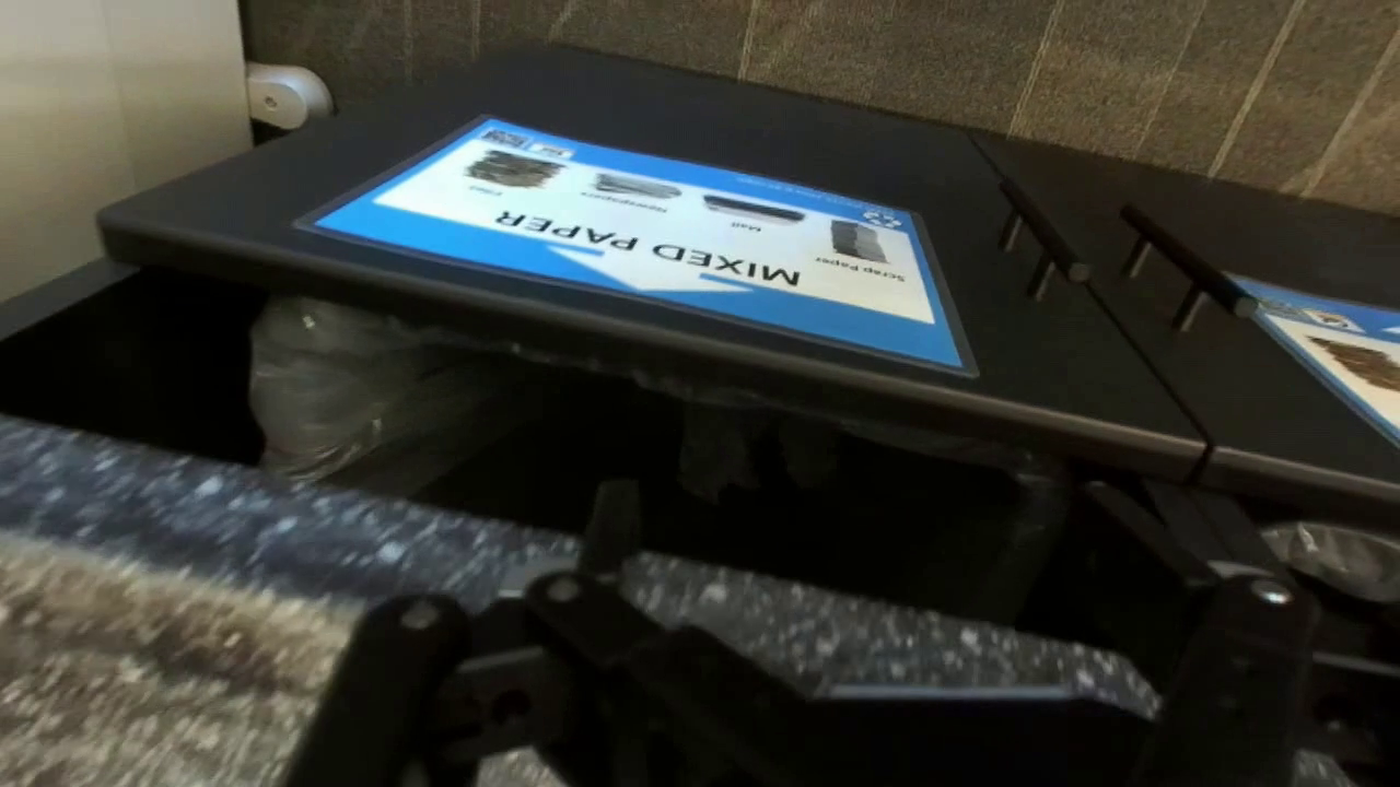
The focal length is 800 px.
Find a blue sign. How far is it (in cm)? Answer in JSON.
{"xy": [804, 260], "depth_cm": 40.7}
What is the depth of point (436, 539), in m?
0.18
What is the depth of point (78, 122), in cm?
70.5
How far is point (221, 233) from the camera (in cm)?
32.3
